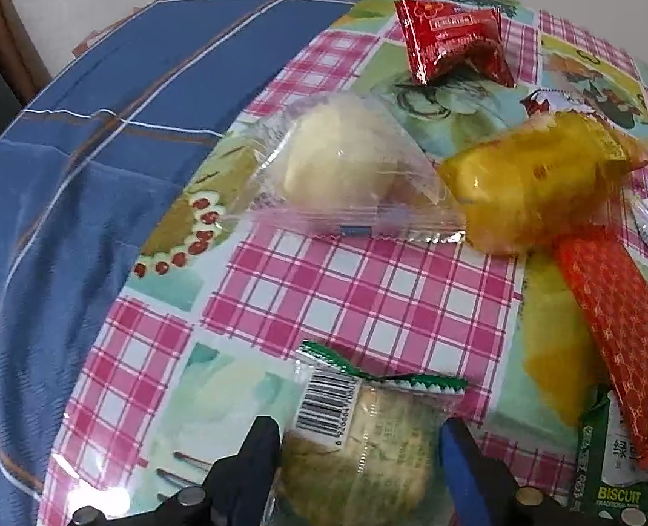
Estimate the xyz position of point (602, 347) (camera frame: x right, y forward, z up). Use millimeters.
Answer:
(108, 112, -28)

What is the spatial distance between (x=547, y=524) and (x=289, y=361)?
106mm

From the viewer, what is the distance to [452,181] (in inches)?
5.58

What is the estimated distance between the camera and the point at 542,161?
0.416 ft

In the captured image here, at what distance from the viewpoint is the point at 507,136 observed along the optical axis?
0.138 m

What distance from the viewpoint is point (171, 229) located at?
17.2 cm

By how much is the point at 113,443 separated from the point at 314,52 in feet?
0.881

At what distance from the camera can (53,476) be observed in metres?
0.115

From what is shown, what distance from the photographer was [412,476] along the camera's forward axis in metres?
0.098

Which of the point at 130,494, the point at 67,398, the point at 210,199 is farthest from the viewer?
the point at 210,199

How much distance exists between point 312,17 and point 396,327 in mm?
287

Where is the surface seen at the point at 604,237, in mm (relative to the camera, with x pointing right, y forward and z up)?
(138, 147, 20)

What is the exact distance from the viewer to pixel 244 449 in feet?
0.298

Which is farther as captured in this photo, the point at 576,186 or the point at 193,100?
the point at 193,100

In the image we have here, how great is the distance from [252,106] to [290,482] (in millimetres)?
203

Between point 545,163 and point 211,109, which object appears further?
point 211,109

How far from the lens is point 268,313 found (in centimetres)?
14.8
